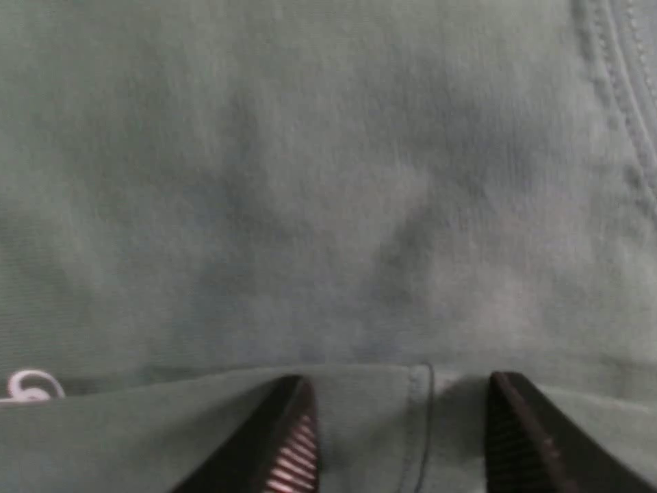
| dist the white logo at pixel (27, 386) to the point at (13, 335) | 0.4 inches |
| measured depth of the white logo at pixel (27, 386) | 4.5 inches |
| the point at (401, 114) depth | 4.4 inches |
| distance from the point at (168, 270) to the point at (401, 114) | 2.0 inches |
